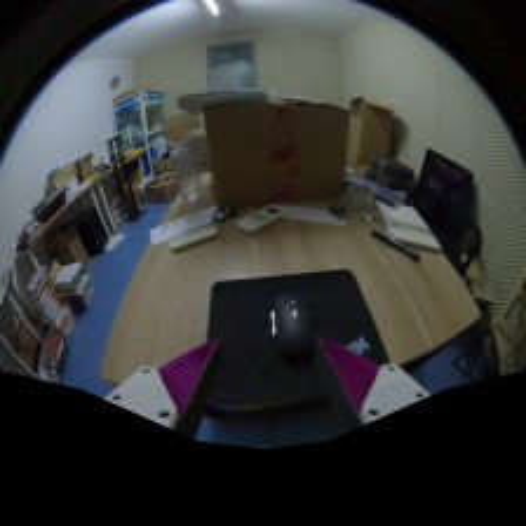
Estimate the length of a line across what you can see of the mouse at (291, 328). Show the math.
Physical span ≈ 4.8 cm
Edge pixels: (275, 328), (313, 328)
Span in pixels = 313 - 275 = 38 px
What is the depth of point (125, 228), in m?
2.06
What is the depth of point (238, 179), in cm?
53.0
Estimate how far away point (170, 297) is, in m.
0.35
